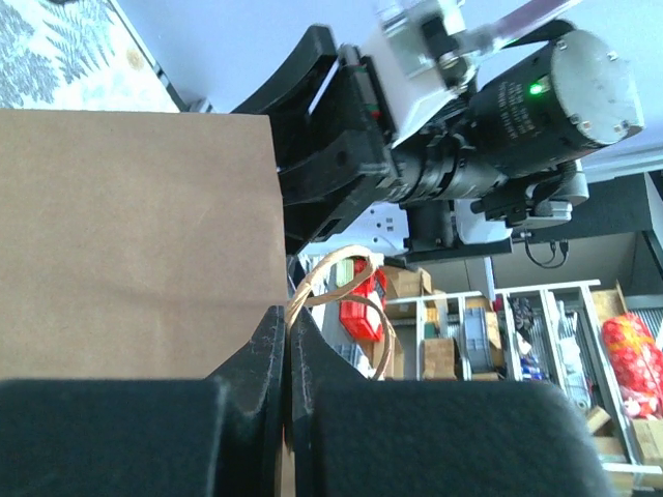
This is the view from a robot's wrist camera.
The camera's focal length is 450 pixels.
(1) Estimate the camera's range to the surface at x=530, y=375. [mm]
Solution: Roughly 3737 mm from the viewpoint.
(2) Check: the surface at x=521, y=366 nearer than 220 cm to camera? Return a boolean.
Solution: False
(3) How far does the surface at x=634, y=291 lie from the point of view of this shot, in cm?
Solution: 405.3 cm from the camera.
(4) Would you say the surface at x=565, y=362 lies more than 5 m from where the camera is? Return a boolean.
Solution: False
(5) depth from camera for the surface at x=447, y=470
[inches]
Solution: It's 1.2 in away.
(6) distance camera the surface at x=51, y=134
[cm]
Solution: 19.7 cm, roughly.
